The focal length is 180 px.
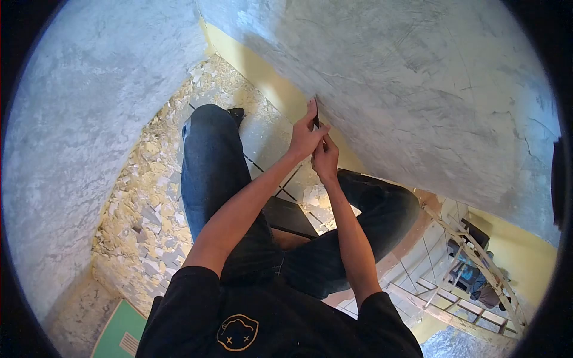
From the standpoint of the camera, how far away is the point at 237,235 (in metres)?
0.321

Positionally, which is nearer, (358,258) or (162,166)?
(358,258)

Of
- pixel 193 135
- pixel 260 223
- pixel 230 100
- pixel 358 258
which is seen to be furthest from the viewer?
pixel 230 100

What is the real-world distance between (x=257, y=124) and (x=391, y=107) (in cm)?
66.2

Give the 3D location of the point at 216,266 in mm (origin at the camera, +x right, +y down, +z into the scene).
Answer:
(-111, 137, 264)

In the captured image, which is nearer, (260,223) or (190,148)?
(190,148)

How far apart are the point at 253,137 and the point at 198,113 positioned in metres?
0.540

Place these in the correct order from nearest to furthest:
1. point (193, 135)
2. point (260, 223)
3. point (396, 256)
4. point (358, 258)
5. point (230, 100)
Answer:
point (193, 135) < point (358, 258) < point (260, 223) < point (230, 100) < point (396, 256)

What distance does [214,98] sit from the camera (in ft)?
2.478

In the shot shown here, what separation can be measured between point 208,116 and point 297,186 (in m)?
0.660

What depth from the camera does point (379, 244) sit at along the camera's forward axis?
1.452 ft

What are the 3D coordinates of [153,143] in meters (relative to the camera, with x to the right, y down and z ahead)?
(-0.635, -0.194, 0.717)

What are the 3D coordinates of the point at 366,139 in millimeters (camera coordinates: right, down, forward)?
(189, -101, 386)

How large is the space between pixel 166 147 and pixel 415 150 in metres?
0.949

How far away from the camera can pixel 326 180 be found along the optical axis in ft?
1.381

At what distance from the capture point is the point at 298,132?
398 millimetres

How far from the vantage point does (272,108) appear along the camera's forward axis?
0.807 meters

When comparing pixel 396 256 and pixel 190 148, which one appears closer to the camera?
pixel 190 148

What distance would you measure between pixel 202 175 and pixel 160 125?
0.660 m

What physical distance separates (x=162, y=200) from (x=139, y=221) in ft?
0.788

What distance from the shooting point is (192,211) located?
12.88 inches

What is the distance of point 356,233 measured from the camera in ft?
1.259

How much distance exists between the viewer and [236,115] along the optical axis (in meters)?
0.785
